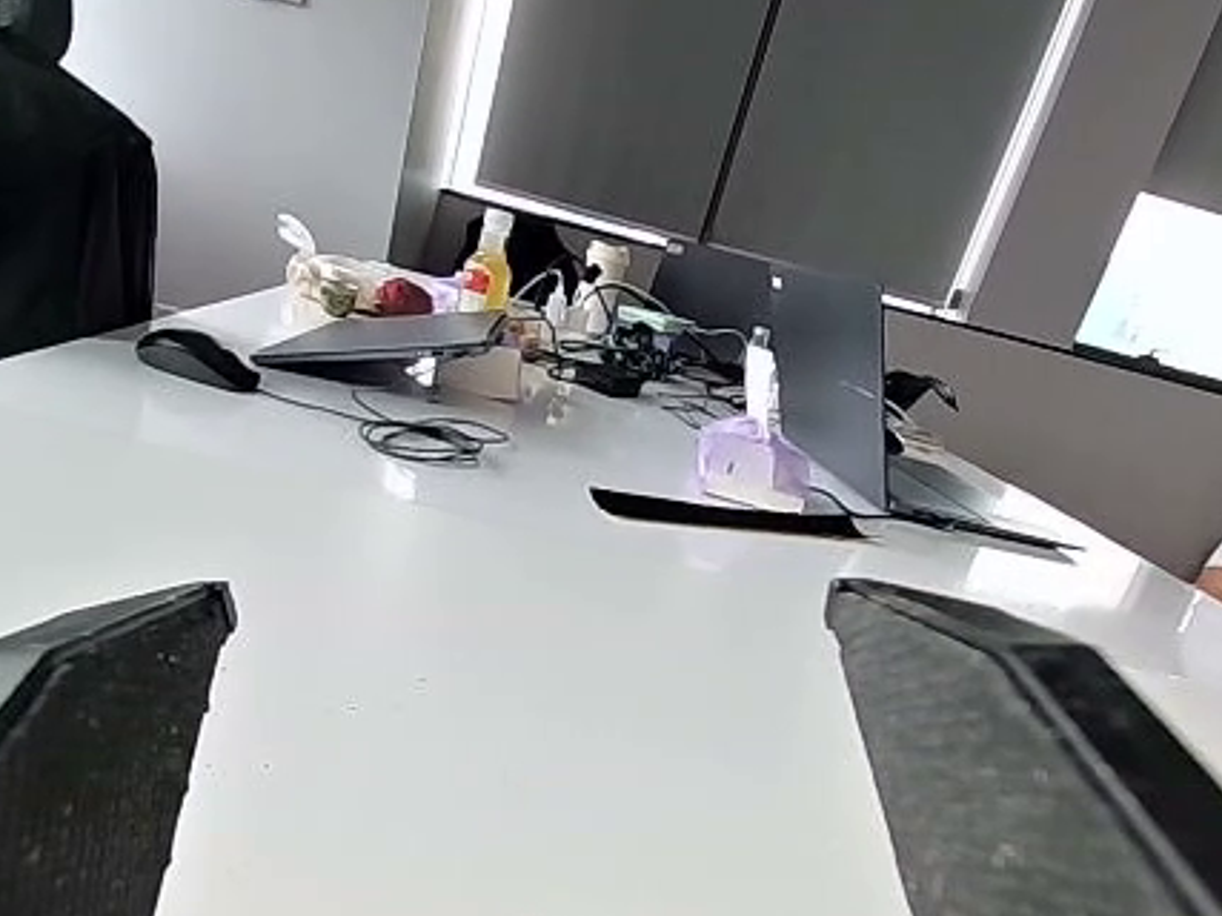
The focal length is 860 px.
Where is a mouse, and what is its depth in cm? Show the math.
Pixel: (187, 353)
Edge pixels: (142, 340), (260, 375)
Size in pixels = √((260 - 142)² + (375 - 340)²) = 123 px
True size ≈ 10.1 cm
Depth = focal length × true size / size in pixels = 860 × 10.1 / 123 = 70.6 cm
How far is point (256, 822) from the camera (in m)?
0.275
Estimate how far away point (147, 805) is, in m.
0.082
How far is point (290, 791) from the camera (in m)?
0.293
